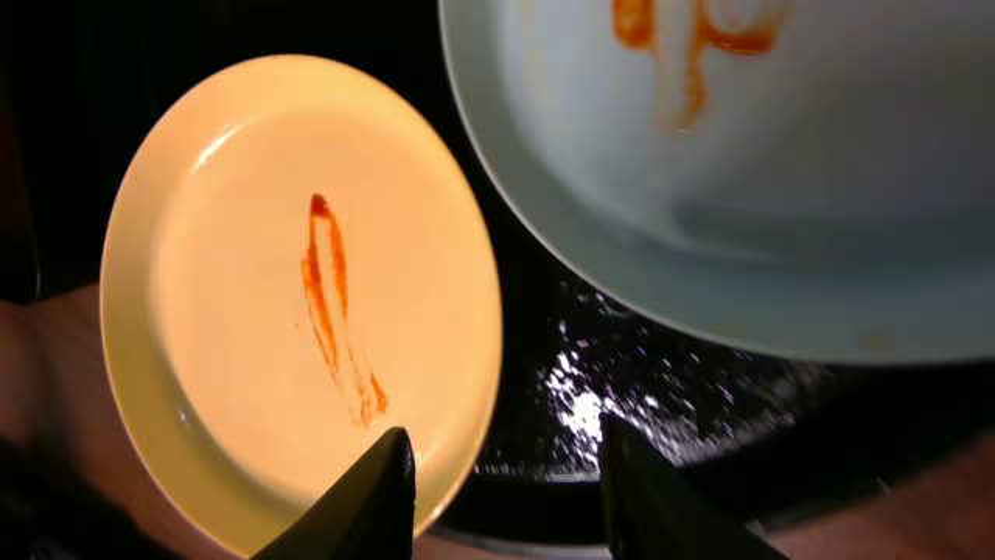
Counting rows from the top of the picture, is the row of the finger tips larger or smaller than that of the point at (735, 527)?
Smaller.

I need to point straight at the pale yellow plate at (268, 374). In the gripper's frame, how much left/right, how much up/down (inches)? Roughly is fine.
Left 4 in, down 2 in.

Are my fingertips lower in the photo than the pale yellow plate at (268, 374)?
Yes.

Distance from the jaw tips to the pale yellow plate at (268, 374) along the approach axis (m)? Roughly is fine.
0.10 m.

